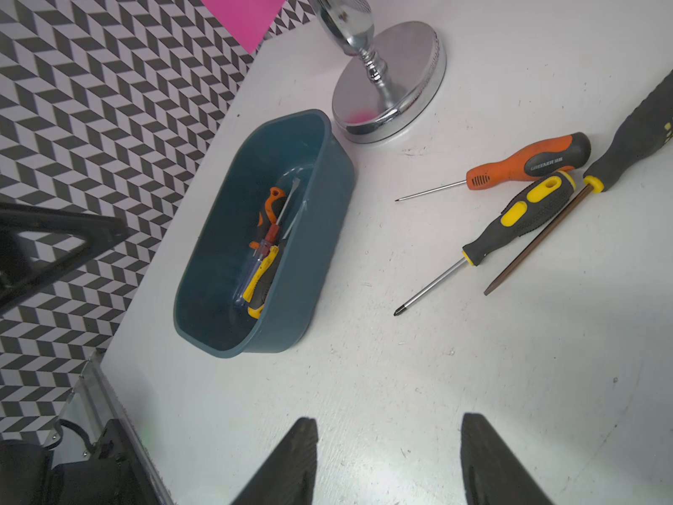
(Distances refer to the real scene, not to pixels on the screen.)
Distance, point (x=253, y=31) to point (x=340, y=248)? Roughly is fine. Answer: It's about 21 centimetres.
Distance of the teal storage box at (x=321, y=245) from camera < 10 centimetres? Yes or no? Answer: no
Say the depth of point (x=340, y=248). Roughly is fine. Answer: Roughly 29 centimetres from the viewpoint.
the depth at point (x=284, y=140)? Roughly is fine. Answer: The depth is 35 centimetres.
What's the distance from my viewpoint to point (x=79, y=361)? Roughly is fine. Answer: Around 54 centimetres.
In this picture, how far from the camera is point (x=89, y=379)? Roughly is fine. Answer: 51 centimetres or so.
